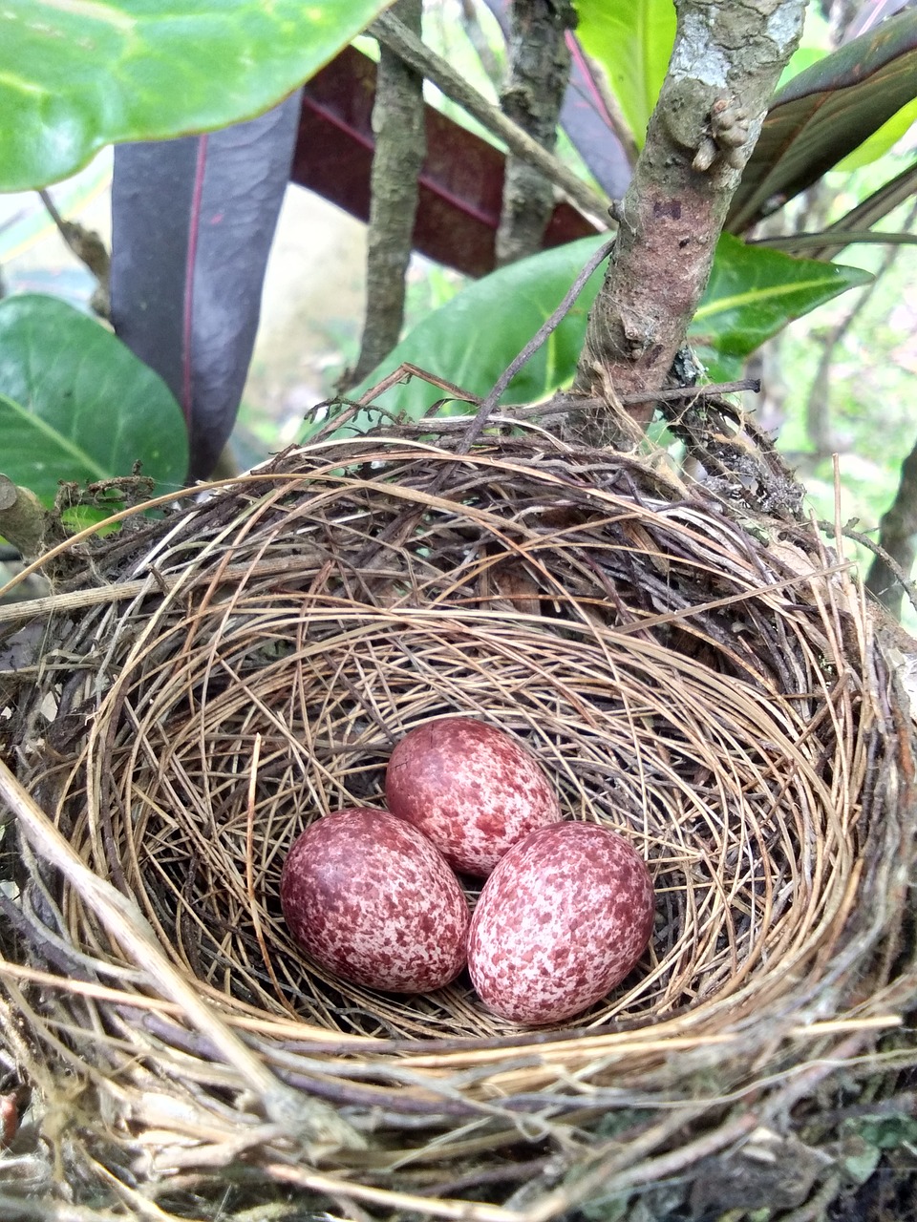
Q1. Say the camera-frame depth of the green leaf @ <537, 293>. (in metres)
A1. 0.159 metres

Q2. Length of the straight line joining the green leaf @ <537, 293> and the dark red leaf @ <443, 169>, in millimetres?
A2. 45 millimetres

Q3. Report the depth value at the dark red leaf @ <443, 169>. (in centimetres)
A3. 18.9 centimetres

